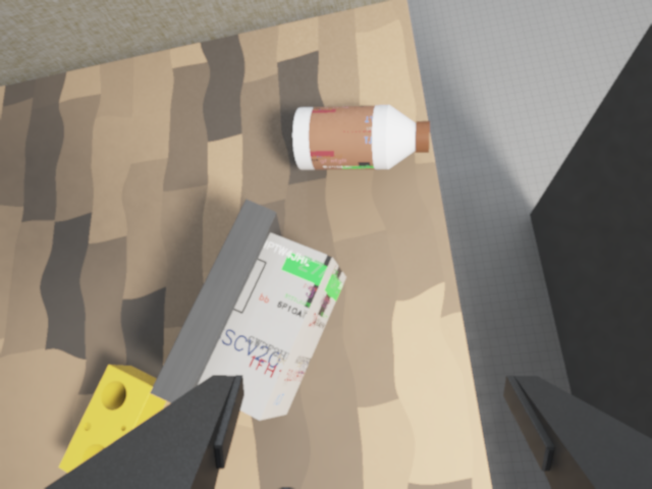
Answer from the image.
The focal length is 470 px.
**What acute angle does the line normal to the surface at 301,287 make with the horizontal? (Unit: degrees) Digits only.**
90

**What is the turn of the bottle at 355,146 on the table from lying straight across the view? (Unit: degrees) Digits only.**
5

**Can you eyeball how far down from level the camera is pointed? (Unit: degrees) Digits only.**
70

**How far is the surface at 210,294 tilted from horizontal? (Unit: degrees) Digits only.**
15

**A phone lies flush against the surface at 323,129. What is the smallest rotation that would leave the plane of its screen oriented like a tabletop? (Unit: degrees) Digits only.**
13

